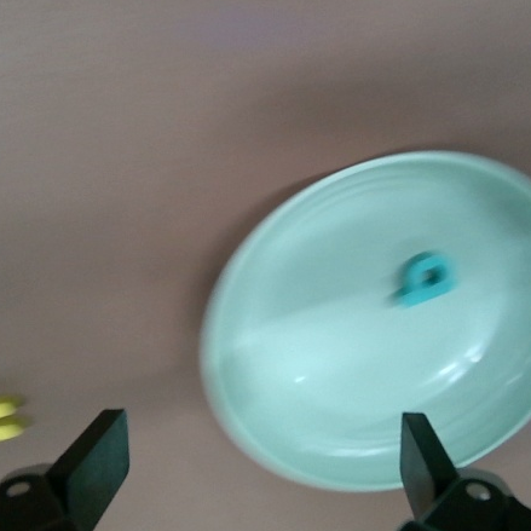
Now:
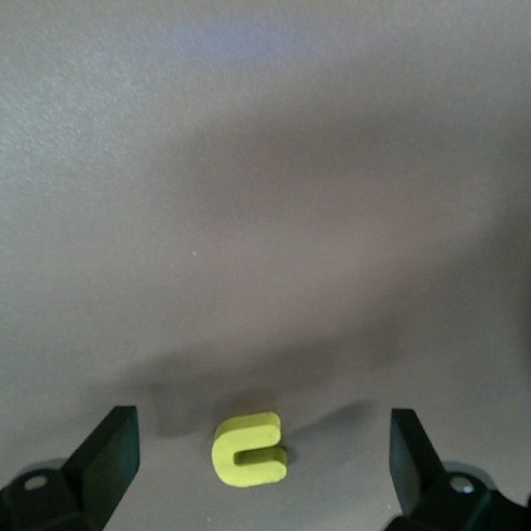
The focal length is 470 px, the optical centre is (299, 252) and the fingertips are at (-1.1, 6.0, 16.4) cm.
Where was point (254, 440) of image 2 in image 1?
out of view
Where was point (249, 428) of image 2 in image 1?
out of view
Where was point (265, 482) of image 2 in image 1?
[0, 439]
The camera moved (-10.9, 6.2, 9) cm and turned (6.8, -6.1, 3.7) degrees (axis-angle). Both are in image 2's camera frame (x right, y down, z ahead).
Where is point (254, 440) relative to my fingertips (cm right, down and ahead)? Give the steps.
Match in image 1: out of view, so can't triangulate
Estimated depth ~ 15.5 cm
Right of the camera = (x - centre x) * depth / focal length = (254 - 299) * 15.5 / 470 = -1.5 cm
Down from the camera = (y - centre y) * depth / focal length = (440 - 252) * 15.5 / 470 = 6.2 cm
Offset = (right, down, depth) - fingertips = (-1.5, 6.2, 15.5) - (-1.1, 6.0, 16.4) = (-0.4, 0.2, -0.9) cm
Between the fingers? yes
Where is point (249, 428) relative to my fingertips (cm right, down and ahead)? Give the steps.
Match in image 1: out of view, so can't triangulate
Estimated depth ~ 15.5 cm
Right of the camera = (x - centre x) * depth / focal length = (249 - 299) * 15.5 / 470 = -1.6 cm
Down from the camera = (y - centre y) * depth / focal length = (428 - 252) * 15.5 / 470 = 5.8 cm
Offset = (right, down, depth) - fingertips = (-1.6, 5.8, 15.5) - (-1.1, 6.0, 16.4) = (-0.5, -0.2, -0.9) cm
Between the fingers? yes
